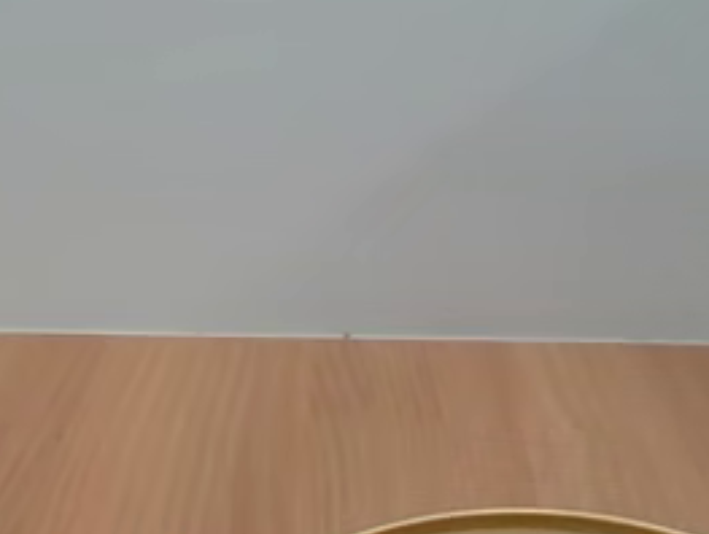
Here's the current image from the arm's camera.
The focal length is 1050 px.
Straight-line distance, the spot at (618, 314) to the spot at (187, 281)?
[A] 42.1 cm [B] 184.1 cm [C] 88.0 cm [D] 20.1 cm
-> [D] 20.1 cm
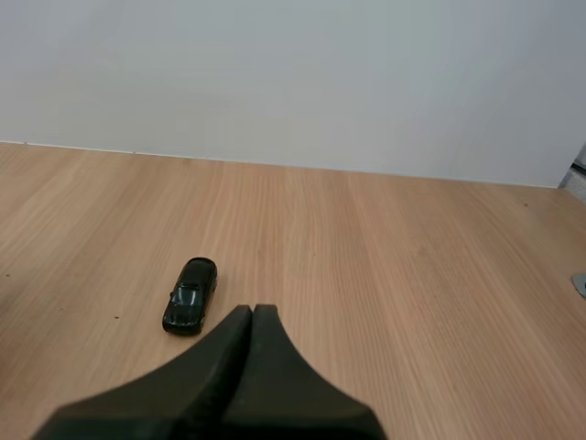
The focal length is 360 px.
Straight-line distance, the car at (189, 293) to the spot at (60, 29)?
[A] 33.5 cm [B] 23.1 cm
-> [A] 33.5 cm
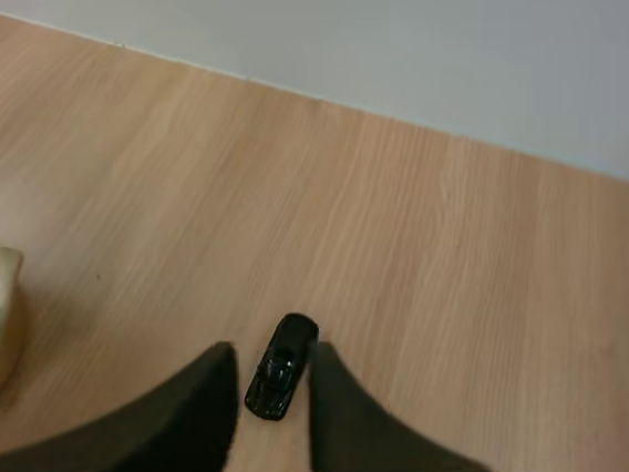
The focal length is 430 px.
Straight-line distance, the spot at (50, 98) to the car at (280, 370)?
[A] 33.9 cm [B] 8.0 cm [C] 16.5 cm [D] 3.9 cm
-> [A] 33.9 cm
